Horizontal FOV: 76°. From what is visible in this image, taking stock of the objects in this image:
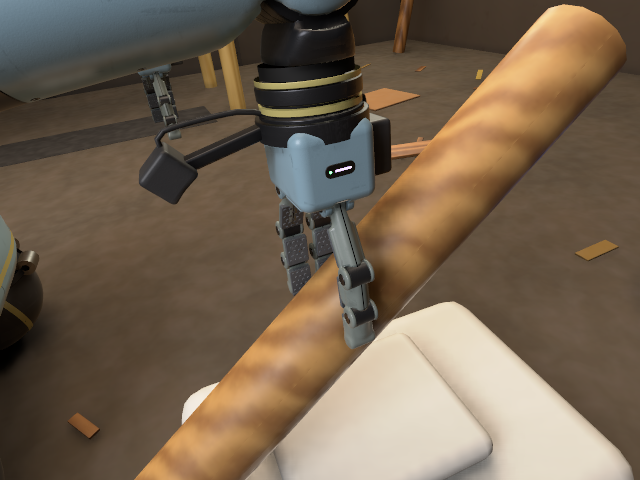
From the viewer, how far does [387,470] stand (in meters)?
0.370

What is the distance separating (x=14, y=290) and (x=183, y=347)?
271 mm

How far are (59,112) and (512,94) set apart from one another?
2.374m

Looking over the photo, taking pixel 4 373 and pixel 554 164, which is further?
pixel 554 164

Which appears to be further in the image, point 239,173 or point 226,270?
point 239,173

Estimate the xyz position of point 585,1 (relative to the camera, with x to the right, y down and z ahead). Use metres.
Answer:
(1.185, -1.064, 1.833)

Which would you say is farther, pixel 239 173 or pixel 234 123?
pixel 234 123

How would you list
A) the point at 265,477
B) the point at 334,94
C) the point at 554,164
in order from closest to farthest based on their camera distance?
the point at 334,94 → the point at 265,477 → the point at 554,164

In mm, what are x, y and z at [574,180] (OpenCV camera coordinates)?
(625, -146, 1009)

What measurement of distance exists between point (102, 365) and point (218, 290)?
22.2 centimetres

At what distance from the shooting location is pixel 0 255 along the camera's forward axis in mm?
523

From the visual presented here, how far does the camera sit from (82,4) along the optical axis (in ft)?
0.525

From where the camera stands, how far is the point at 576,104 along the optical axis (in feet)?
0.924

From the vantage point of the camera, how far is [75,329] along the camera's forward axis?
0.717m

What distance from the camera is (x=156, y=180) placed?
0.728ft

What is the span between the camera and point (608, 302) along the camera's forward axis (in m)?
0.660

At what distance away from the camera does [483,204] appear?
0.948 ft

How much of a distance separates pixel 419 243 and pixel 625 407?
1.422 ft

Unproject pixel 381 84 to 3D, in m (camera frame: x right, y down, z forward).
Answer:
(0.296, -0.749, 1.979)

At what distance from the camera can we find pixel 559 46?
27.4cm

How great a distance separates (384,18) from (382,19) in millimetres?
17

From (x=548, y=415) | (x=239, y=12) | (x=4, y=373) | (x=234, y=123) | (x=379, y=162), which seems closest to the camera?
(x=239, y=12)

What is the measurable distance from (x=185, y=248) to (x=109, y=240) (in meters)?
0.207
